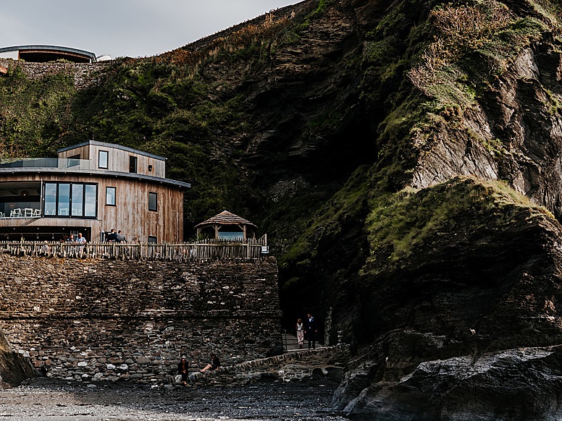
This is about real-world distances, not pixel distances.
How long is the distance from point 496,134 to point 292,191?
12.4 meters

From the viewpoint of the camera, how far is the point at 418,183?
2895cm

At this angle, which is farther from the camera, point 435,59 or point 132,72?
point 132,72

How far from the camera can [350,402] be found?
62.9 feet

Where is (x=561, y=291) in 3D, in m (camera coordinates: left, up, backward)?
(-7.09, -2.05, -19.24)

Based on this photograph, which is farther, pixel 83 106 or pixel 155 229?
pixel 83 106

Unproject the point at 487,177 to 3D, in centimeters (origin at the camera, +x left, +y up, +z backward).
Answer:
(-869, 141, -3151)

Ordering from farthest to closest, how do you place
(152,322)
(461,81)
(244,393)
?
(461,81), (152,322), (244,393)

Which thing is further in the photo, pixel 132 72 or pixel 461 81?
pixel 132 72

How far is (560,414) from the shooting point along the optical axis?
50.3 feet

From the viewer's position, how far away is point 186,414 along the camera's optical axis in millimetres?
18593

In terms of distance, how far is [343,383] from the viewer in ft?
67.1

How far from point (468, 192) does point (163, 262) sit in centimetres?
1290

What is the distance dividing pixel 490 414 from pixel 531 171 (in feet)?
62.2

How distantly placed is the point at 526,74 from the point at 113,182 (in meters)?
20.9

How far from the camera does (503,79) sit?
3449 cm

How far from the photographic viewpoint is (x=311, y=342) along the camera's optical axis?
27.2 metres

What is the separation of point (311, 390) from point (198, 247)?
32.2 feet

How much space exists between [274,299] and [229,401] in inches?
326

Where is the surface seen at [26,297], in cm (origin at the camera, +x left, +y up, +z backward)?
(977, -336, -2748)

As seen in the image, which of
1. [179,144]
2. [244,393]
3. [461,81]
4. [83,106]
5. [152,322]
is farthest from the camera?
[83,106]

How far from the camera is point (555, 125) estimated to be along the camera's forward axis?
34.4 metres

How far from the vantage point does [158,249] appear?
3076 cm
